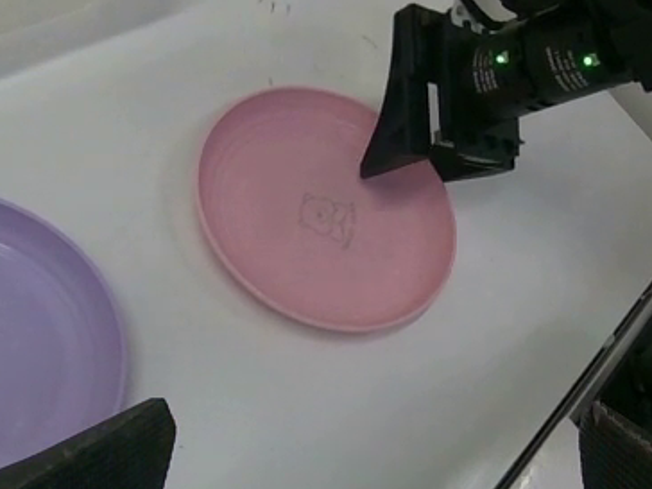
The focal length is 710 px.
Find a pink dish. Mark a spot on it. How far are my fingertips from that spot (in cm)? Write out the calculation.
Where the fingertips would meet: pixel (370, 411), depth ≈ 14.9 cm
Pink dish: pixel (346, 253), depth ≈ 51.8 cm
Forward = object depth - fingertip depth = 51.8 - 14.9 = 36.9 cm
Right of the fingertips ≈ -3.3 cm
Down from the fingertips ≈ -7.5 cm
Straight-line distance = sqrt(forward^2 + right^2 + down^2) = sqrt(36.9^2 + (-3.3)^2 + (-7.5)^2) = 37.8 cm
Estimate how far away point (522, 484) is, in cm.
50.3
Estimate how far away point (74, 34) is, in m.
0.49
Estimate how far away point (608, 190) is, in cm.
68.9
